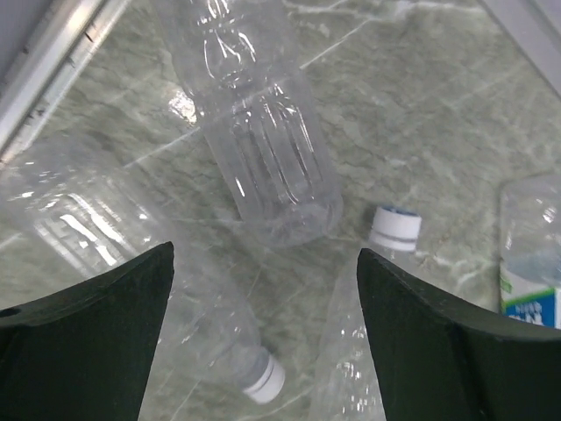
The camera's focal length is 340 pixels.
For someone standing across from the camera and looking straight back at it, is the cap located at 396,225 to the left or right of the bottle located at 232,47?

Left.

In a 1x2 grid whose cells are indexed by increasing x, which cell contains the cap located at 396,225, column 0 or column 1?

Column 1.

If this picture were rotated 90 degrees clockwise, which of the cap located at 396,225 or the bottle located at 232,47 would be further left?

The cap.

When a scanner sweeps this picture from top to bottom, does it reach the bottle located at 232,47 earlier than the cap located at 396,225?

Yes.

